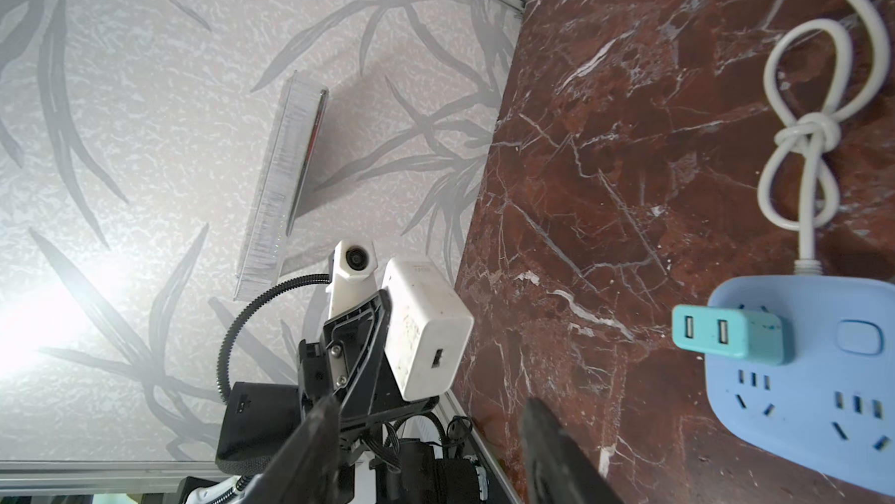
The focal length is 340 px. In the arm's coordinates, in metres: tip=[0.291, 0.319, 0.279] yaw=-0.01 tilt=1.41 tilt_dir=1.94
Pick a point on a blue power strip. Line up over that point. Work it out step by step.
Blue power strip: pixel (825, 409)
Where the gripper would land: (891, 458)
Gap right in the image ≈ -0.003 m
Gap up in the image ≈ 0.020 m
Image right, in the arm's axes = (cos(yaw), sin(yaw)) = (cos(-0.01), sin(-0.01)) = (1.000, -0.010)
Image up, in the arm's axes = (-sin(yaw), cos(yaw)) = (0.010, 1.000)
Move = gap right · image right + gap up · image up = -0.003 · (1.000, -0.010) + 0.020 · (0.010, 1.000) = (-0.003, 0.020) m
Target = tip + move = (0.291, 0.319) + (-0.003, 0.020) = (0.288, 0.339) m
Length of the move = √((-0.003)² + 0.020²) = 0.02022 m
Lined up to begin with (within 0.02 m)? 0.02022 ≥ 0.02, so no
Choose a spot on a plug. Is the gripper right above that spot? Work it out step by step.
Plug: pixel (729, 332)
Where the gripper would land: (891, 458)
Gap right in the image ≈ -0.006 m
Gap up in the image ≈ 0.053 m
Image right, in the arm's axes = (cos(yaw), sin(yaw)) = (cos(-0.01), sin(-0.01)) = (1.000, -0.010)
Image up, in the arm's axes = (-sin(yaw), cos(yaw)) = (0.010, 1.000)
Move = gap right · image right + gap up · image up = -0.006 · (1.000, -0.010) + 0.053 · (0.010, 1.000) = (-0.005, 0.053) m
Target = tip + move = (0.291, 0.319) + (-0.005, 0.053) = (0.286, 0.372) m
Length of the move = √((-0.005)² + 0.053²) = 0.053 m
Lined up (within 0.02 m)? 0.053 ≥ 0.02, so no
